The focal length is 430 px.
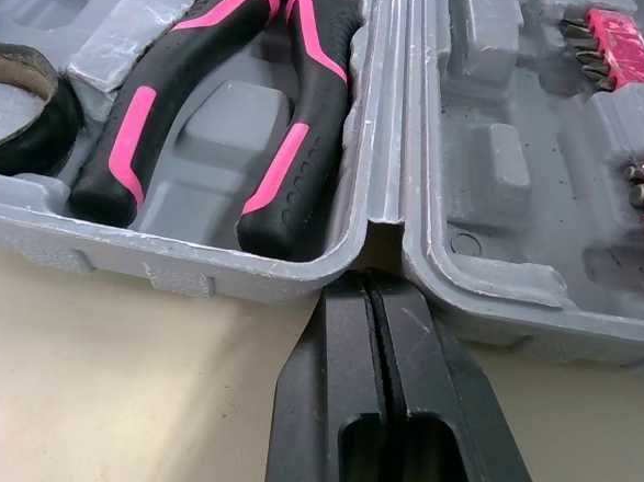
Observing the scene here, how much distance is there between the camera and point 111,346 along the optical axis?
96 mm

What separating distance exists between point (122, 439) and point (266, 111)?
0.275ft

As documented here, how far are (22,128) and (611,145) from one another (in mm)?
144

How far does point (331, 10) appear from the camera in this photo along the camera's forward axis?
126mm

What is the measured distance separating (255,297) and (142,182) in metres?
0.034

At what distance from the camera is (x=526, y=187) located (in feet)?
0.349

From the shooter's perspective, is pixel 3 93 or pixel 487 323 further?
pixel 3 93

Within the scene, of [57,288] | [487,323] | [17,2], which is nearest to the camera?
[487,323]

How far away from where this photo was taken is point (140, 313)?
0.325ft

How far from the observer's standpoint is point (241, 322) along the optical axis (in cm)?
9.9

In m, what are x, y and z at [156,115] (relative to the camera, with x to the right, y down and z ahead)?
(-0.038, -0.029, 0.099)

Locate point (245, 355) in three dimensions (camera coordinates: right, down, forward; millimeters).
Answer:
(-17, 25, 96)

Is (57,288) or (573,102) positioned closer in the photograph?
(57,288)

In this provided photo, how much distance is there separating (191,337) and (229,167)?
0.043 metres

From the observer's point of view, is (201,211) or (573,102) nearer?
(201,211)

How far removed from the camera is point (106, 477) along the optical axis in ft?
0.272

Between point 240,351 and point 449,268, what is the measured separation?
0.161 feet

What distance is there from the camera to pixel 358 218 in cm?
8.2

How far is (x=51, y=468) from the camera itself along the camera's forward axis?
8.3 centimetres

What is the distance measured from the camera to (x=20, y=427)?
8.6 cm

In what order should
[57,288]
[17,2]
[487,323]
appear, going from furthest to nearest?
[17,2], [57,288], [487,323]

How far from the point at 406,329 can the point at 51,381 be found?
0.076 metres

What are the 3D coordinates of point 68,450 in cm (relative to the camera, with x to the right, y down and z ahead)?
(-5.0, 4.1, 8.5)
